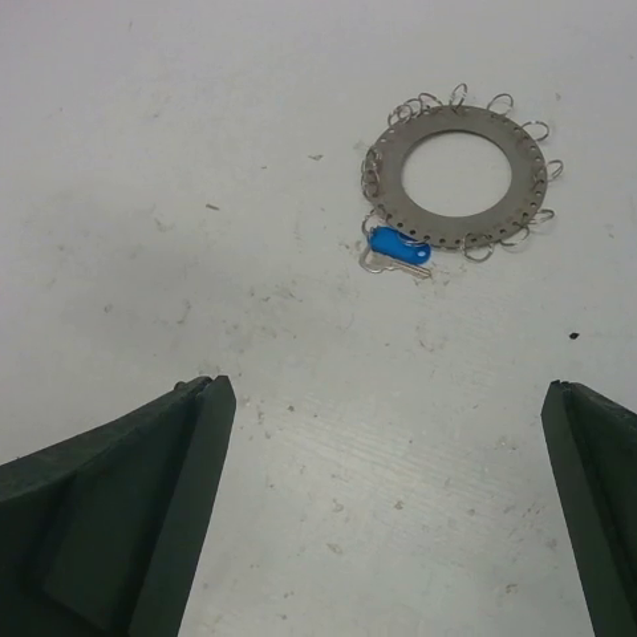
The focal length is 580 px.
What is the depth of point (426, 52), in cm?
51.6
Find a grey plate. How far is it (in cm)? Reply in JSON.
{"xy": [470, 231], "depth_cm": 42.3}
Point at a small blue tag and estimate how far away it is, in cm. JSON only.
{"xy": [388, 242], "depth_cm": 42.5}
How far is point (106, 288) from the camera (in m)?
0.43
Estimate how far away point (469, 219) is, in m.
0.43
